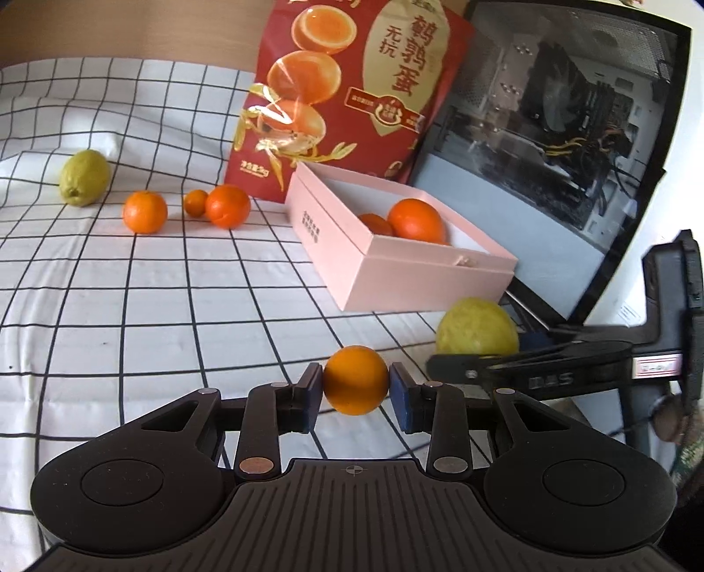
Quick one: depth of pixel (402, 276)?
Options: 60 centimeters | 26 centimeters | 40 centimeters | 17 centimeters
26 centimeters
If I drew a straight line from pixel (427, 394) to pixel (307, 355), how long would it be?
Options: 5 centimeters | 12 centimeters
12 centimeters
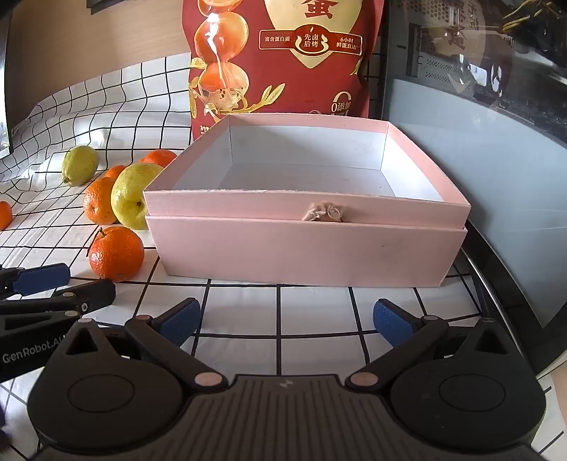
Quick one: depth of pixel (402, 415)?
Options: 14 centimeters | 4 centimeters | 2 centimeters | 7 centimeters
4 centimeters
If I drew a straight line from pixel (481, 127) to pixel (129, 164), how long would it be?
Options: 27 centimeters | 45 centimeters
45 centimeters
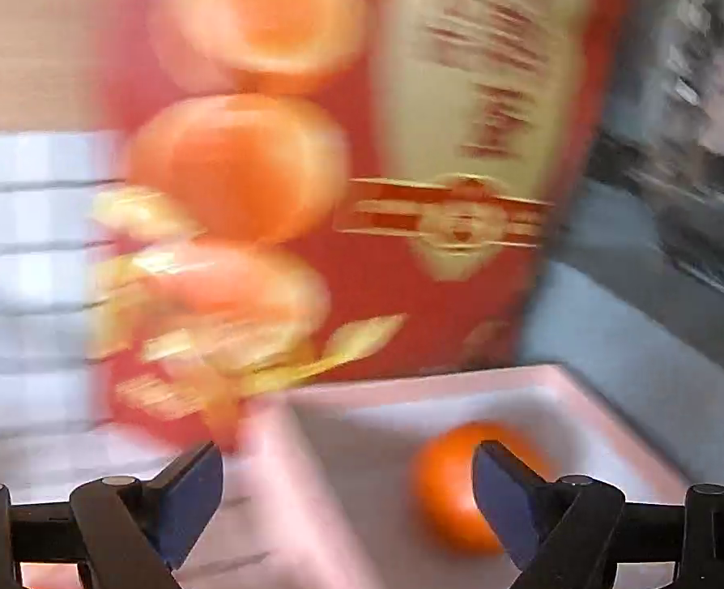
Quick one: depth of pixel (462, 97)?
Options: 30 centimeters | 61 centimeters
30 centimeters
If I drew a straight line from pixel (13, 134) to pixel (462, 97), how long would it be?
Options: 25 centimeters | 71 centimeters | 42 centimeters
25 centimeters
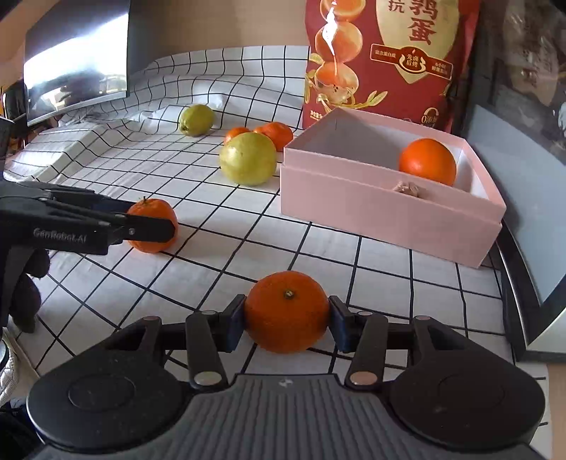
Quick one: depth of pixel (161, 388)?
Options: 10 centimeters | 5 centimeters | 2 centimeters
5 centimeters
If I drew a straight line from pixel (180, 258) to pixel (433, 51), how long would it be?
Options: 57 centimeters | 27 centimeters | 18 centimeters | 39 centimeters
39 centimeters
